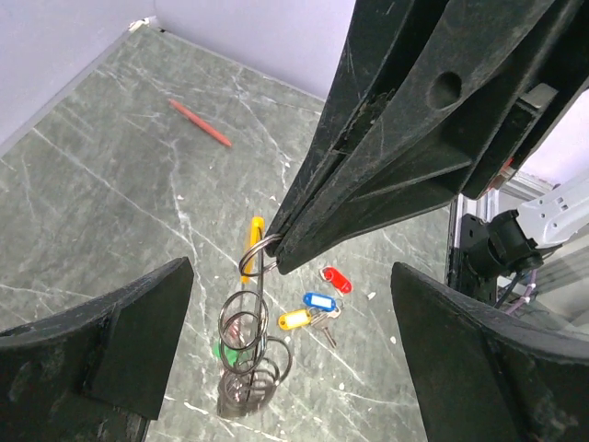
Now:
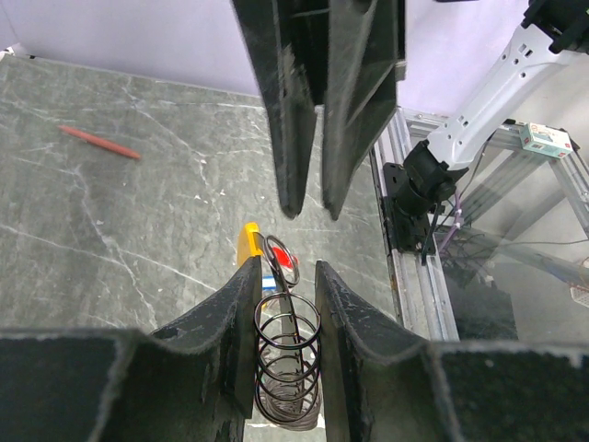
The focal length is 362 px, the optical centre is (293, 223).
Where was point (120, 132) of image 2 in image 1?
[219, 117]
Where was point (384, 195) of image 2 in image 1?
[455, 246]
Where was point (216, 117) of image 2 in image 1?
[310, 124]
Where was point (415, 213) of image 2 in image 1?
[485, 274]
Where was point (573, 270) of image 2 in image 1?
out of view
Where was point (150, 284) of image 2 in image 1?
[209, 268]
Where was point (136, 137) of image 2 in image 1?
[232, 126]
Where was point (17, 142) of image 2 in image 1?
[131, 105]
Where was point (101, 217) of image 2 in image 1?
[183, 193]
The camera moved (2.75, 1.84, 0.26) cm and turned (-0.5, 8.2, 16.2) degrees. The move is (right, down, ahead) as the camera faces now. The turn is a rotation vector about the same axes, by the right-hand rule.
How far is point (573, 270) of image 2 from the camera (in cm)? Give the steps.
Match in image 1: out of view, so can't triangulate
Depth ≈ 83.1 cm
